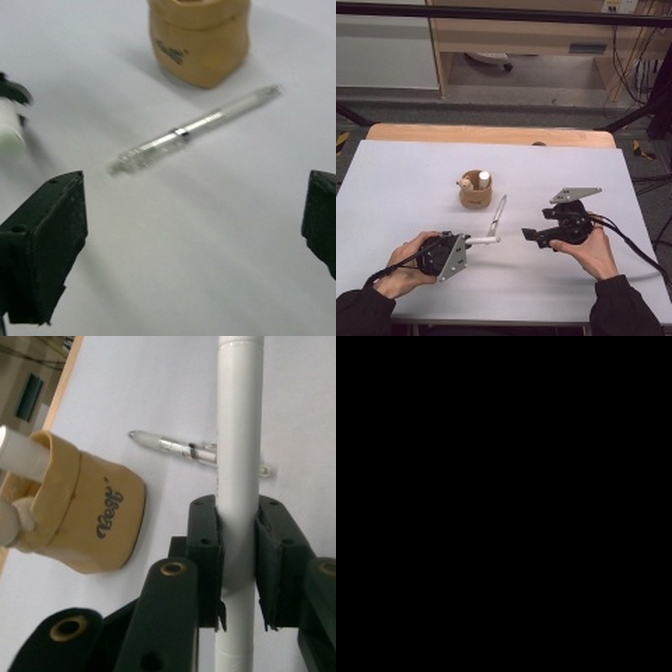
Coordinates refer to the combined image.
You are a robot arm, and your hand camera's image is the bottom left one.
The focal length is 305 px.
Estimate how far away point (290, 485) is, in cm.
16.3
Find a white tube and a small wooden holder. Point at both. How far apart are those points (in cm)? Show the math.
White tube: pixel (238, 441), depth: about 8.3 cm
Small wooden holder: pixel (83, 515), depth: about 18.8 cm
Gap in the image plane: about 8.7 cm
Depth gap = 18.8 - 8.3 = 10.5 cm
Total distance = sqrt(gap in the image plane^2 + depth gap^2) = sqrt(8.7^2 + 10.5^2) = 13.6 cm
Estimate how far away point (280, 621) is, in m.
0.080
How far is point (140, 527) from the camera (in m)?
0.227
